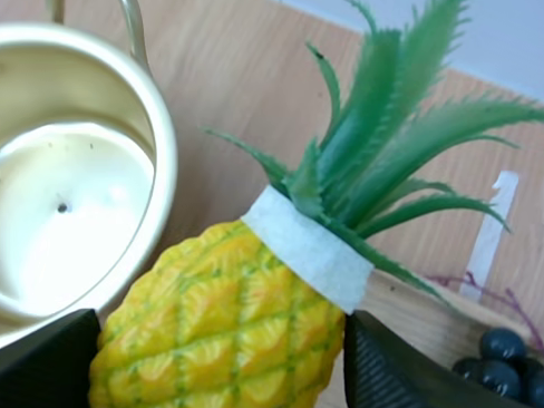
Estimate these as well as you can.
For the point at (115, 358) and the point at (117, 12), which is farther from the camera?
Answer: the point at (117, 12)
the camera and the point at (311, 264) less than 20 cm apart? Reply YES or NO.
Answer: YES
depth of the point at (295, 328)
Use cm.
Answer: about 9.5 cm
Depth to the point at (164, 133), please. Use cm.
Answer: about 19.8 cm
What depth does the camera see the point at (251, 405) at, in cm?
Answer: about 9.0 cm
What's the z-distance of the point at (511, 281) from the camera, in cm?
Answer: about 24.6 cm
